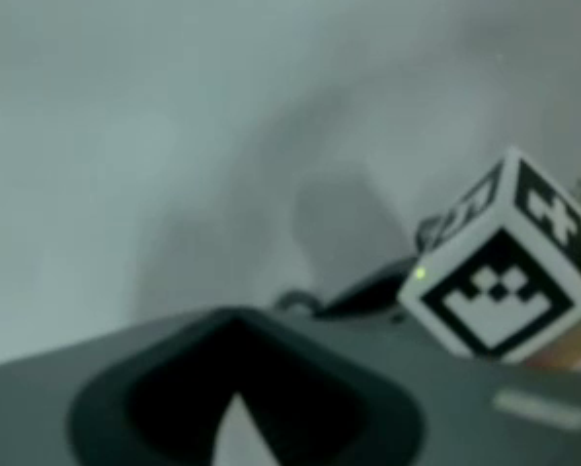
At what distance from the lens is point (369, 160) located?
447 millimetres

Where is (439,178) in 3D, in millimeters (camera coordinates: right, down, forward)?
(259, -85, 492)

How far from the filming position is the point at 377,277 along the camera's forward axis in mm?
258

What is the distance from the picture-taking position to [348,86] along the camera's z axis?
0.408 metres

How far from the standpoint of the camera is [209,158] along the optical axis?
362 millimetres

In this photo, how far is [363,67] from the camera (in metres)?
0.403

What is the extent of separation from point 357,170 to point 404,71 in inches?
7.30

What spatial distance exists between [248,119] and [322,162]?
0.127 metres

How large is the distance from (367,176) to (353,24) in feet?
0.763

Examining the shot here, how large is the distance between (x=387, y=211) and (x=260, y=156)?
8.74 inches

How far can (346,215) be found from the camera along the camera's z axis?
45.5 cm

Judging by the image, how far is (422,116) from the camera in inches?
18.00

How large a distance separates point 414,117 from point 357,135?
11.1 centimetres

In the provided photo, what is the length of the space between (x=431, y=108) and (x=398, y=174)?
0.439 feet

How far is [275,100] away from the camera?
1.242ft

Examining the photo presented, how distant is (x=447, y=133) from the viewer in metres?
0.478

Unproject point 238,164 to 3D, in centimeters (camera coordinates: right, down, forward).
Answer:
(-6.8, -9.1, 38.4)

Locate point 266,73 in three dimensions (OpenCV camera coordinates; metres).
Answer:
(-0.028, -0.214, 0.356)
